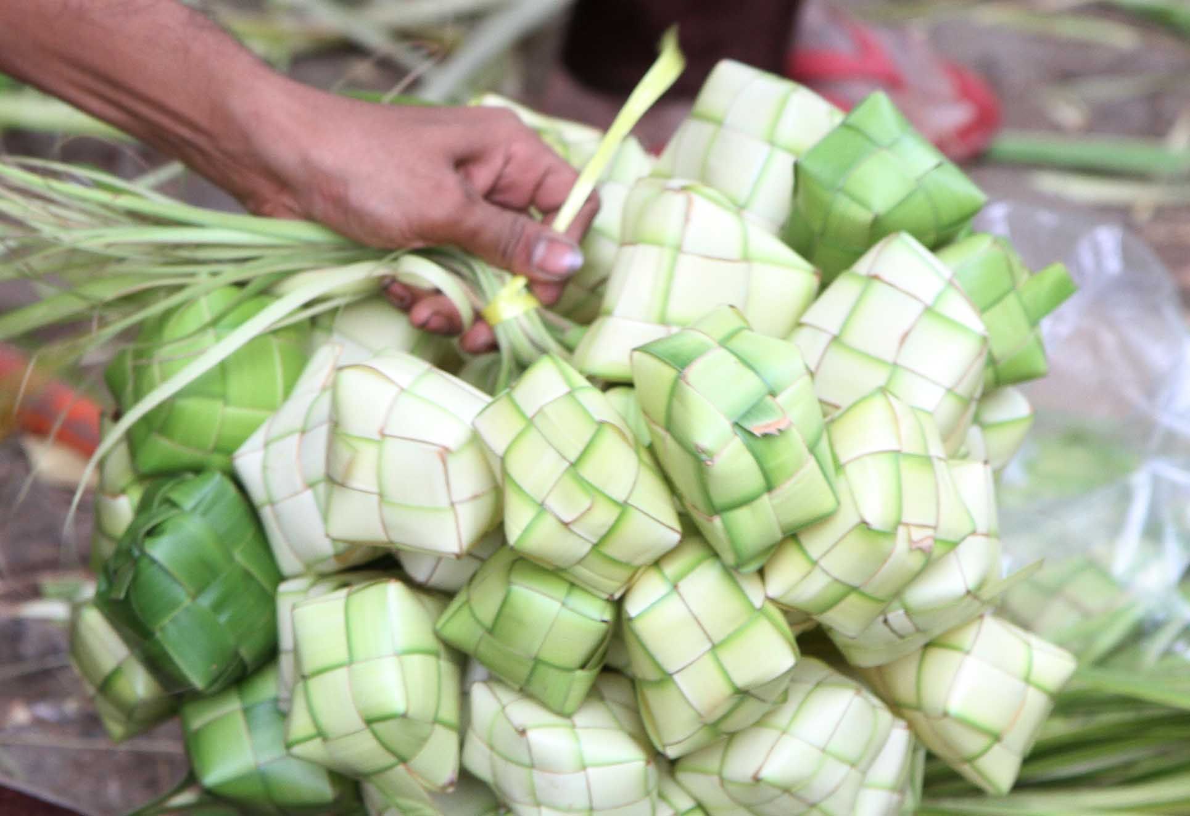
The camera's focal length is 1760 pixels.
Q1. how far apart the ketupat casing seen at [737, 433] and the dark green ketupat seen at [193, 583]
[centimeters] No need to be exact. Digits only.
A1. 22

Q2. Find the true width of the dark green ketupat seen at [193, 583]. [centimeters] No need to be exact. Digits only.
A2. 7

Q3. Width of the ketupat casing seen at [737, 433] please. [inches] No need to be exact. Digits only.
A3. 2

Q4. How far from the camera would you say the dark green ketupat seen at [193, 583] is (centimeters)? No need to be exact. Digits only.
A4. 67

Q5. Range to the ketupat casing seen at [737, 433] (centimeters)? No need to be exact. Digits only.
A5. 59

